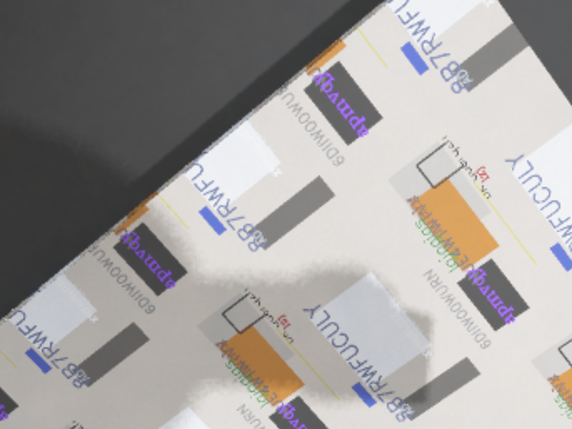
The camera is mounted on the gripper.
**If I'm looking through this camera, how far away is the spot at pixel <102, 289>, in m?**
That's 0.174 m.

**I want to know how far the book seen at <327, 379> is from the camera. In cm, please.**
I'd say 17.9 cm.

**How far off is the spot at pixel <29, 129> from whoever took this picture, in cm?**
The spot at pixel <29, 129> sits about 17.9 cm away.

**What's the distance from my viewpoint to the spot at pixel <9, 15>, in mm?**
The depth is 173 mm.

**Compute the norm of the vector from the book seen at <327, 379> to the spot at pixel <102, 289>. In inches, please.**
My estimate is 2.2 in.

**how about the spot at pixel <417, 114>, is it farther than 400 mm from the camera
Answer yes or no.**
no

